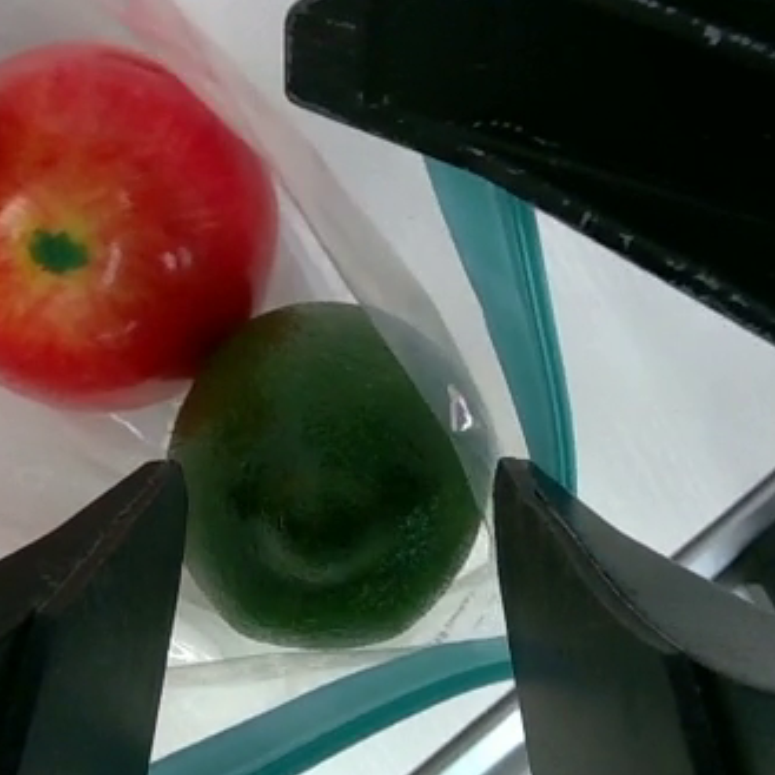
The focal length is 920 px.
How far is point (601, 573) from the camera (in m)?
0.10
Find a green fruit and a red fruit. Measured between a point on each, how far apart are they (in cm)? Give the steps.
Green fruit: pixel (319, 413), depth ≈ 15.3 cm
Red fruit: pixel (95, 224), depth ≈ 17.2 cm
Gap across the image ≈ 5.4 cm
Depth gap = 17.2 − 15.3 = 1.9 cm
Straight-line distance = √(gap across the image² + depth gap²) = √(5.4² + 1.9²) = 5.7 cm
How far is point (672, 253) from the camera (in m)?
0.09
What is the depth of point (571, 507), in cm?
11.9
